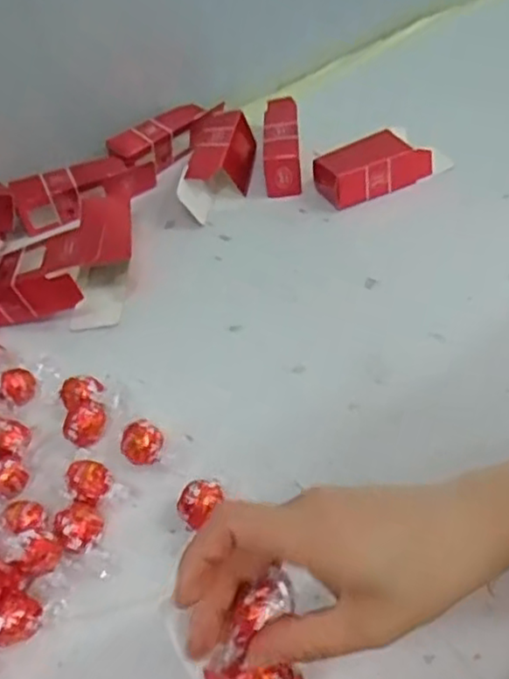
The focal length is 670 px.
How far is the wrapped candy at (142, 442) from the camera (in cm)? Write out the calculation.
Opposite edges: (142, 419), (142, 465)
Actual size ≈ 3.3 cm
Apparent size = 465 − 419 = 46 px
Depth = focal length × actual size ÷ apparent size = 670 × 3.3 ÷ 46 = 48.1 cm
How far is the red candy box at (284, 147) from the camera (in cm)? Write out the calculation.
Opposite edges: (278, 98), (283, 197)
Actual size ≈ 10.4 cm
Apparent size = √((283 − 278)² + (197 − 98)²) = 99 px
Depth = focal length × actual size ÷ apparent size = 670 × 10.4 ÷ 99 = 70.4 cm
